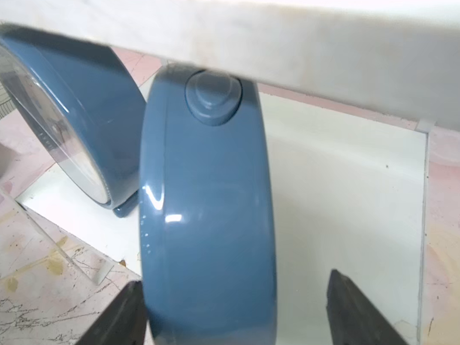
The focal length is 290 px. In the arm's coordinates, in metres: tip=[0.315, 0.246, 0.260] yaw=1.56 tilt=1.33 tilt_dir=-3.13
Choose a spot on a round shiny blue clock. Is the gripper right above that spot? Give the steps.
Round shiny blue clock: pixel (210, 216)
Going straight down, the gripper lands at: (236, 293)
Gap right in the image ≈ -0.005 m
Gap up in the image ≈ 0.006 m
Image right, in the arm's axes = (cos(yaw), sin(yaw)) = (cos(1.56), sin(1.56)) = (0.011, 1.000)
Image up, in the arm's axes = (-sin(yaw), cos(yaw)) = (-1.000, 0.011)
Move = gap right × image right + gap up × image up = -0.005 × (0.011, 1.000) + 0.006 × (-1.000, 0.011) = (-0.006, -0.005) m
Target = tip + move = (0.315, 0.246) + (-0.006, -0.005) = (0.309, 0.241) m
Length of the move = √((-0.006)² + (-0.005)²) = 0.008 m
Lined up (within 0.02 m)? 0.008 < 0.02, so yes
